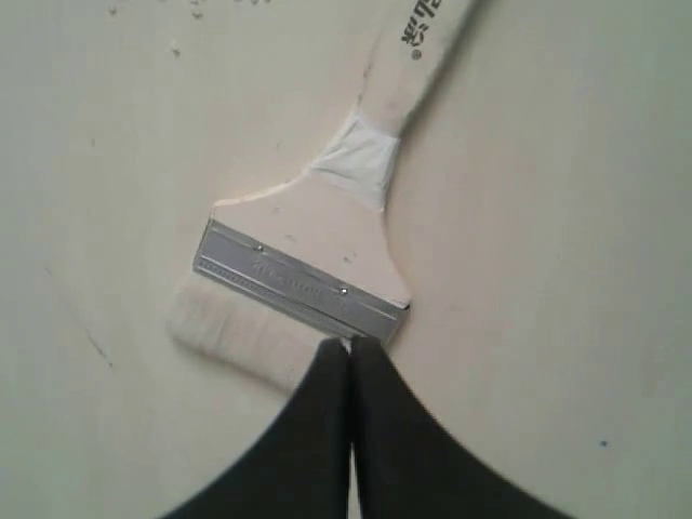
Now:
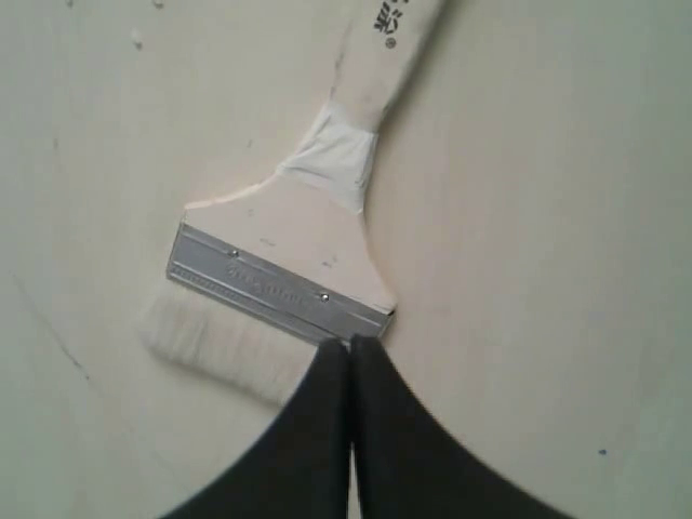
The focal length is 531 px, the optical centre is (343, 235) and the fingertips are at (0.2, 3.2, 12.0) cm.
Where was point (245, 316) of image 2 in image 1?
[268, 308]
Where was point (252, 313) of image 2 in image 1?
[274, 305]
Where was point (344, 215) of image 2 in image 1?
[365, 214]
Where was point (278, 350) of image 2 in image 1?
[298, 342]
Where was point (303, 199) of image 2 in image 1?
[327, 198]
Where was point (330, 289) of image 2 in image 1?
[349, 283]
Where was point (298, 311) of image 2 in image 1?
[318, 305]
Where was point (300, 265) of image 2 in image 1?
[321, 260]
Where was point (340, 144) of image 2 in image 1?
[364, 148]
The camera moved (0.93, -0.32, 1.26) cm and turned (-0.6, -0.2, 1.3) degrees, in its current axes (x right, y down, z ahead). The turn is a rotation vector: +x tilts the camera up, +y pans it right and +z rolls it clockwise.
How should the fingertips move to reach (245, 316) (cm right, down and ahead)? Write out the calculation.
Match in image 1: (268, 308)
Lens distortion: small
With the camera's turn undone = (268, 308) rotated by (0.6, 0.2, -1.3) degrees = (272, 304)
Shift in x = 272 - 245 = 27 px
Pixels from centre = 272 - 343 = -71 px
Depth = (focal length · move right - pixels from centre · move ahead) / shift = (531 · 0.93 - (-71) · 1.26) / 27 = (493.83 - (-89.46)) / 27 = 583.29 / 27 = 21.6 cm
Right of the camera = (x - centre x) · depth / focal length = (245 - 343) · 21.6 / 531 = -4.0 cm
Down from the camera = (y - centre y) · depth / focal length = (316 - 235) · 21.6 / 531 = 3.3 cm
Offset = (right, down, depth) - fingertips = (-4.0, 3.3, 21.6) - (0.2, 3.2, 12.0) = (-4.2, 0.1, 9.6) cm
Would closing now pinch that exact spot? no
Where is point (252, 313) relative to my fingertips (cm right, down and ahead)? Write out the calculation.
Match in image 1: (274, 305)
Lens distortion: small
With the camera's turn undone = (274, 305) rotated by (0.6, 0.2, -1.3) degrees = (278, 301)
Shift in x = 278 - 252 = 26 px
Pixels from centre = 278 - 343 = -65 px
Depth = (focal length · move right - pixels from centre · move ahead) / shift = (531 · 0.93 - (-65) · 1.26) / 26 = (493.83 - (-81.9)) / 26 = 575.73 / 26 = 22.1 cm
Right of the camera = (x - centre x) · depth / focal length = (252 - 343) · 22.1 / 531 = -3.8 cm
Down from the camera = (y - centre y) · depth / focal length = (313 - 235) · 22.1 / 531 = 3.2 cm
Offset = (right, down, depth) - fingertips = (-3.8, 3.2, 22.1) - (0.2, 3.2, 12.0) = (-4.0, 0.0, 10.1) cm
Would closing now pinch that exact spot? no
